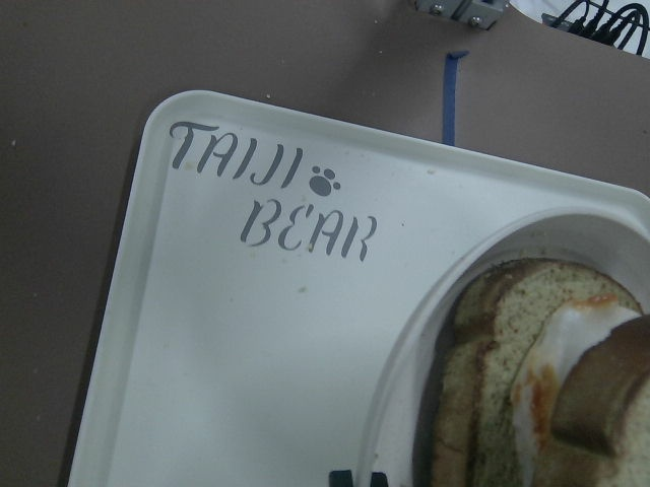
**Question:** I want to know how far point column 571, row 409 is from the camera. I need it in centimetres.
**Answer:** Approximately 14.0 centimetres

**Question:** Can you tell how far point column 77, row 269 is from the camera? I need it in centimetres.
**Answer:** Approximately 24.5 centimetres

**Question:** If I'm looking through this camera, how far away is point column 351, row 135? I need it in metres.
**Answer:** Approximately 0.307 metres

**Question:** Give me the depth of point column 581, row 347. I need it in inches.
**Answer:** Approximately 5.9 inches

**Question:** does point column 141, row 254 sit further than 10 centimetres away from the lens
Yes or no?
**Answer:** Yes

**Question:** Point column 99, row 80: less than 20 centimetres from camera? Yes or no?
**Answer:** No

